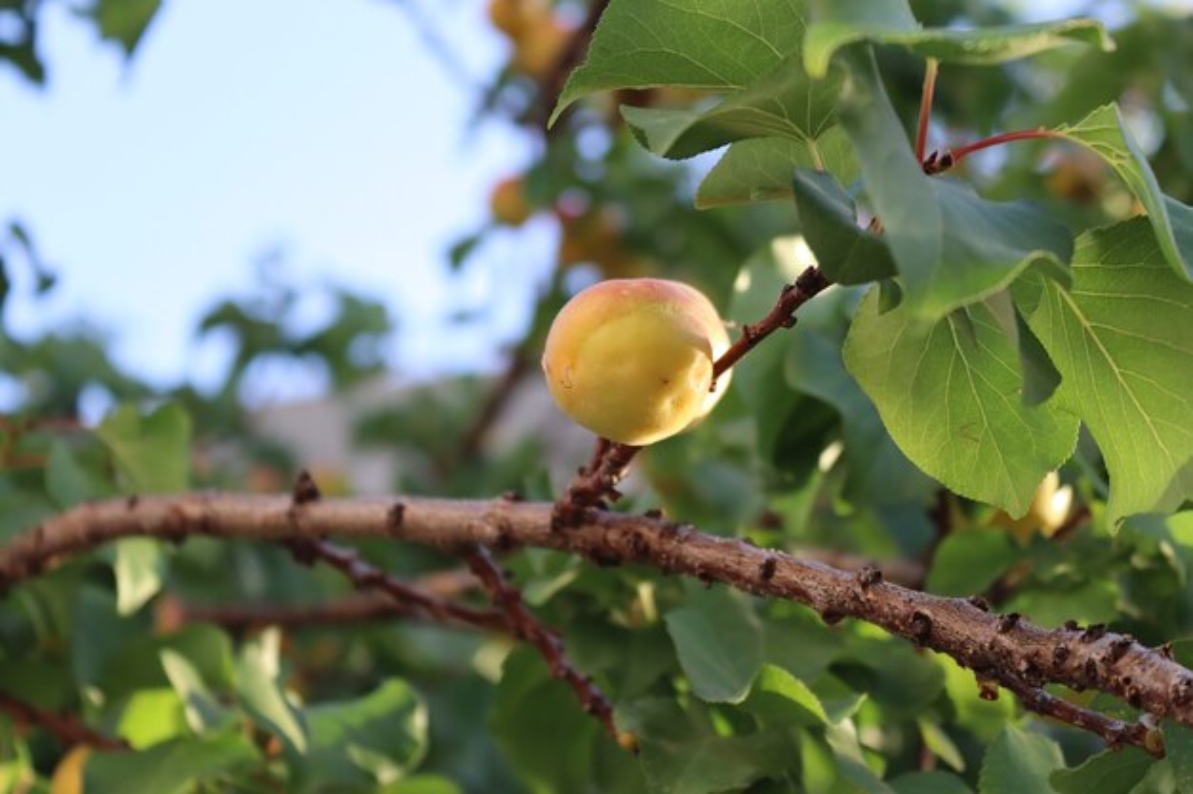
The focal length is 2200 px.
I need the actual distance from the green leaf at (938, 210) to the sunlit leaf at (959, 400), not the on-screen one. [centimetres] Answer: 9.2 cm.
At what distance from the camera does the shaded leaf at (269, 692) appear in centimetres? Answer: 67.4 cm.
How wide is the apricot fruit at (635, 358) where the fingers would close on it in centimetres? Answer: 4.4 cm.
